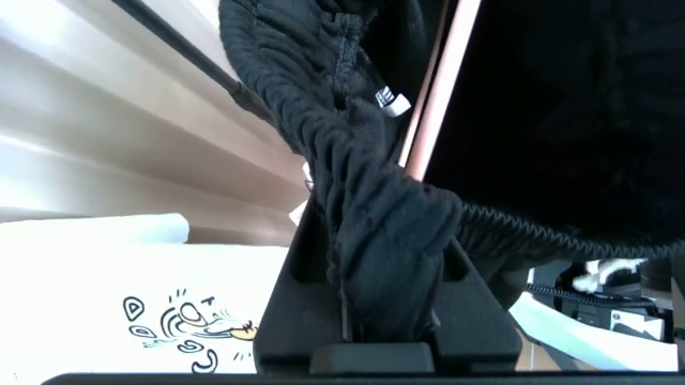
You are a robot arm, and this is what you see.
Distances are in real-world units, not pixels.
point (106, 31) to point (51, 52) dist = 104 mm.
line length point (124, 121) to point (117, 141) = 37 mm.
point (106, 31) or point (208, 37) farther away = Point (208, 37).
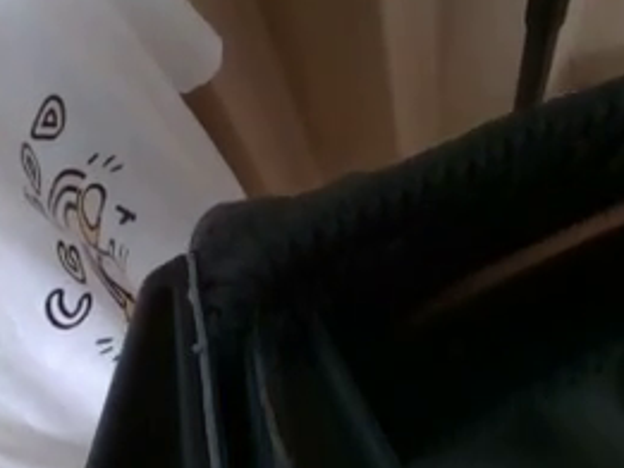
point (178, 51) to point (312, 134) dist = 449 mm.
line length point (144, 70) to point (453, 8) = 428 mm.
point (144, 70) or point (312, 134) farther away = Point (312, 134).
